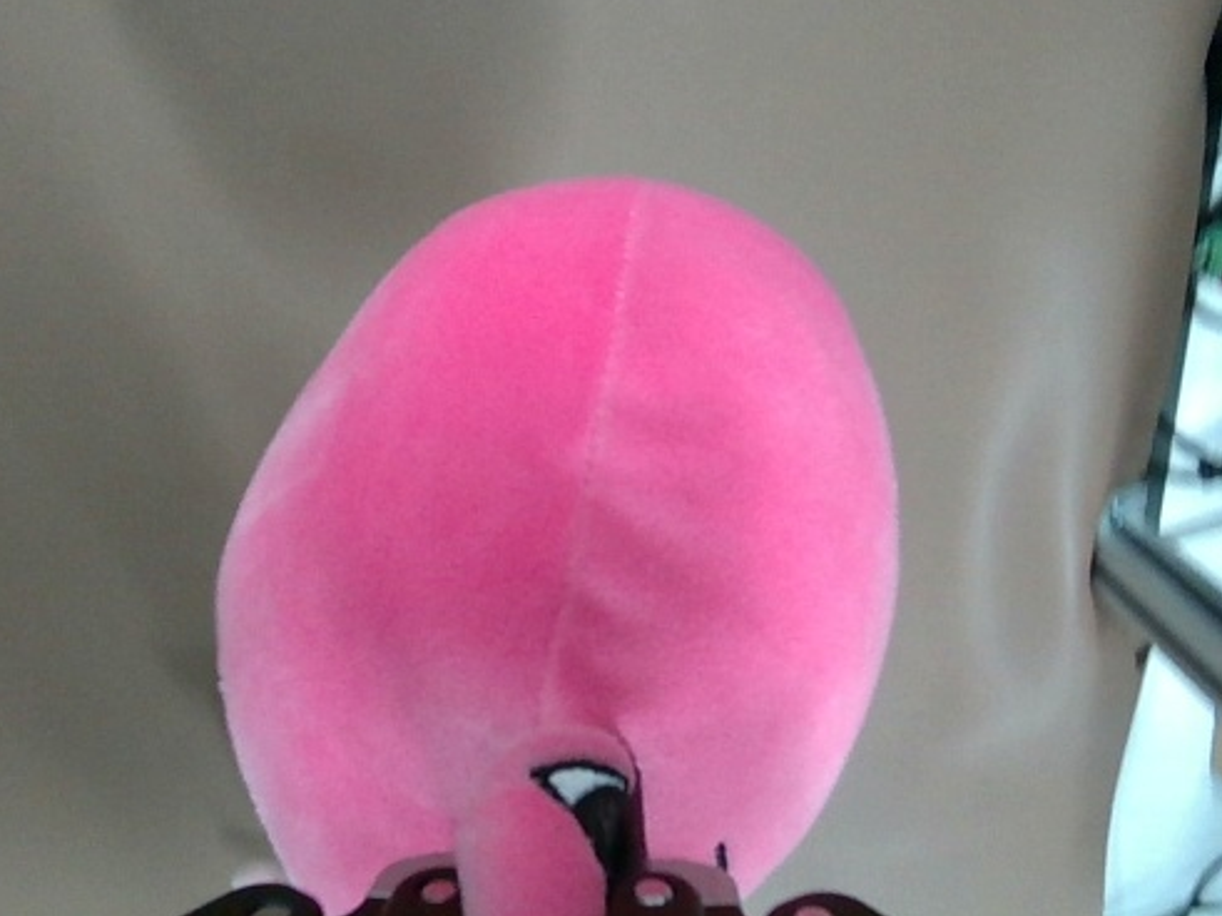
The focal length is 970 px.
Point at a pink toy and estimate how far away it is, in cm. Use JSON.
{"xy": [566, 518], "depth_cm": 15.9}
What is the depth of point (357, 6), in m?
0.382
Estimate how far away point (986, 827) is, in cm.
74.4
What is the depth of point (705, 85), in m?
0.422
